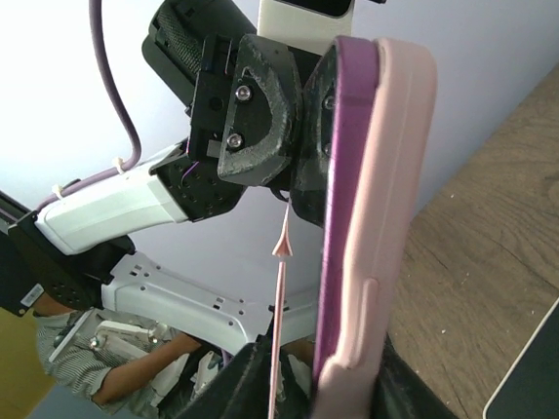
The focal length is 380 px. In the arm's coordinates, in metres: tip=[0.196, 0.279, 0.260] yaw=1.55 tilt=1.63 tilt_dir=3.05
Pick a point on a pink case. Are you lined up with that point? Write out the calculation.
Pink case: pixel (384, 201)
Going straight down, the gripper lands: below the image
Offset right in the image ≈ 0.042 m
Offset up in the image ≈ -0.016 m, ignoring height (the point only appears above the landing spot because of the viewpoint)
Image right, in the arm's axes = (cos(yaw), sin(yaw)) = (cos(1.55), sin(1.55)) = (0.021, 1.000)
Image up, in the arm's axes = (-sin(yaw), cos(yaw)) = (-1.000, 0.021)
Move = offset right · image right + offset up · image up = 0.042 · (0.021, 1.000) + (-0.016) · (-1.000, 0.021) = (0.017, 0.042) m
Goal = tip + move = (0.196, 0.279) + (0.017, 0.042) = (0.213, 0.321) m
Distance to move = √(0.017² + 0.042²) = 0.045 m
Lined up (within 0.02 m)? 0.045 ≥ 0.02, so no
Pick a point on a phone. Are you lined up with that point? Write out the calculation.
Phone: pixel (547, 408)
Going straight down, the gripper lands: below the image
Offset right in the image ≈ -0.003 m
Offset up in the image ≈ 0.142 m
Image right, in the arm's axes = (cos(yaw), sin(yaw)) = (cos(1.55), sin(1.55)) = (0.021, 1.000)
Image up, in the arm's axes = (-sin(yaw), cos(yaw)) = (-1.000, 0.021)
Move = offset right · image right + offset up · image up = -0.003 · (0.021, 1.000) + 0.142 · (-1.000, 0.021) = (-0.142, 0.000) m
Goal = tip + move = (0.196, 0.279) + (-0.142, 0.000) = (0.054, 0.279) m
Distance to move = √((-0.142)² + 0.000²) = 0.142 m
Lined up (within 0.02 m)? 0.142 ≥ 0.02, so no
